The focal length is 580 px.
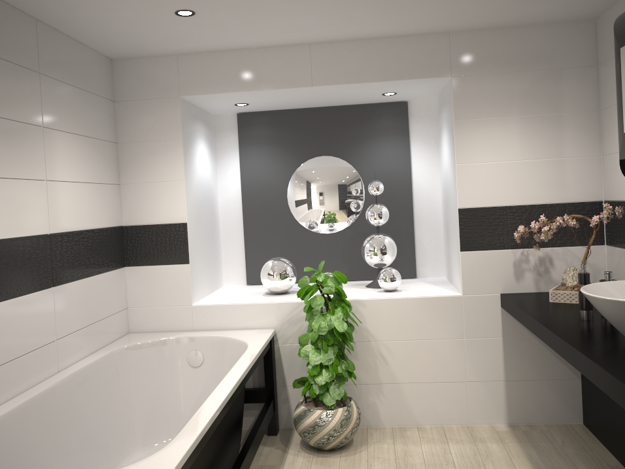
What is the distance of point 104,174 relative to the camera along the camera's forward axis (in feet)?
12.1

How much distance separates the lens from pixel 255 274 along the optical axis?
470 cm

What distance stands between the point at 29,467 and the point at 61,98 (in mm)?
1885

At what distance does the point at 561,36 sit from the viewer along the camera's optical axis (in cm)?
357

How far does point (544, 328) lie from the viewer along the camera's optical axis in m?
2.78

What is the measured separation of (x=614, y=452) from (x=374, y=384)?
141 cm

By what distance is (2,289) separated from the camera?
264 centimetres

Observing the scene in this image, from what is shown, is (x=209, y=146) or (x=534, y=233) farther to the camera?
(x=209, y=146)

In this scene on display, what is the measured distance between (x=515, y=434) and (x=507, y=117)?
6.46 ft

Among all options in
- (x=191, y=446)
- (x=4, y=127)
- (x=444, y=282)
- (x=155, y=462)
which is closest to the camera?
(x=155, y=462)

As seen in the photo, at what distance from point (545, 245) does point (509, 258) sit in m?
0.24

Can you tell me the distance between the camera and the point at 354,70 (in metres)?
3.71

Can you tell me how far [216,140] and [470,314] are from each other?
240 cm

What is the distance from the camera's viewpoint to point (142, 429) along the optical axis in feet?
11.9

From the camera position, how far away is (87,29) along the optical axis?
320 centimetres

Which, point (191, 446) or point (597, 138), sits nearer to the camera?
point (191, 446)

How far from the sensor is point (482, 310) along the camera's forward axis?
3729mm

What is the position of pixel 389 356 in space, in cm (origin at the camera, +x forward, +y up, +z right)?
(381, -79, 50)

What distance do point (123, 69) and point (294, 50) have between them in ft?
3.81

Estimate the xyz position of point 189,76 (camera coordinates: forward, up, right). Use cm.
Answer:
(382, 105, -81)

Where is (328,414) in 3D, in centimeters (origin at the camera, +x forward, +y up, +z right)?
(343, -105, 9)

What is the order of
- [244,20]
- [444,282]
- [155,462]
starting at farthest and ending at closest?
1. [444,282]
2. [244,20]
3. [155,462]

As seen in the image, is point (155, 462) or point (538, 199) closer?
point (155, 462)
